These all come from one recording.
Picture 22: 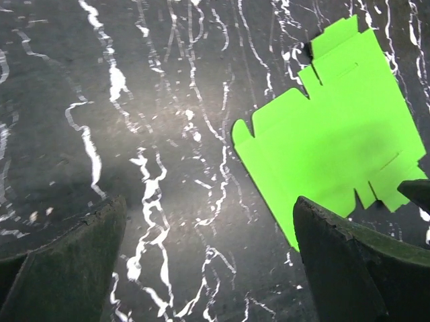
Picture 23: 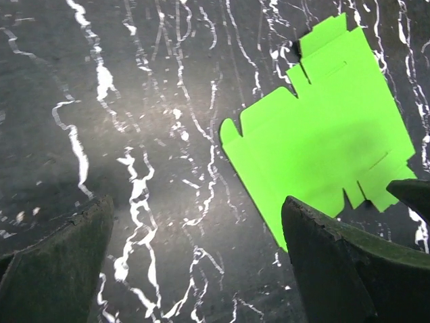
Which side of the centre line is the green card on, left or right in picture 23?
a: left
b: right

b

